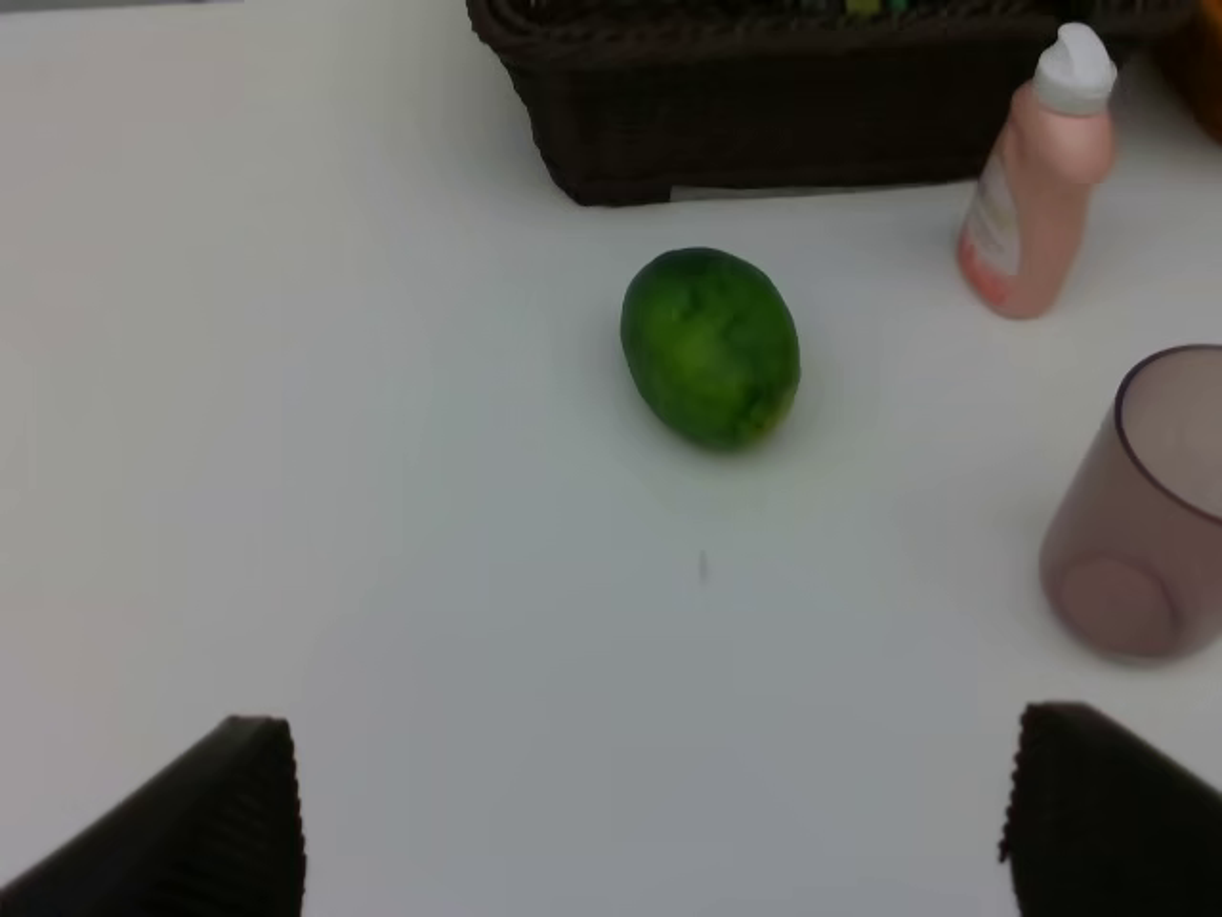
**The arm sets a ruler down so it separates the green fruit seen at (707, 323) from the pink bottle seen at (1054, 151). Which side of the ruler is the green fruit seen at (707, 323) on in the image, right or left?**
left

**Which way, left or right, would the green fruit seen at (707, 323) travel in the picture if someone kicked it straight at the pink bottle seen at (1054, 151)?**
right

**To keep the mauve cup in the shot while discarding one half, left or right, which half goes?**
left

**Scanning this image right to left, as in Arabic, would you reach the mauve cup before or after the centre?**
before

**Scanning the photo from top to bottom, do you reach the green fruit seen at (707, 323) before the mauve cup?**
yes

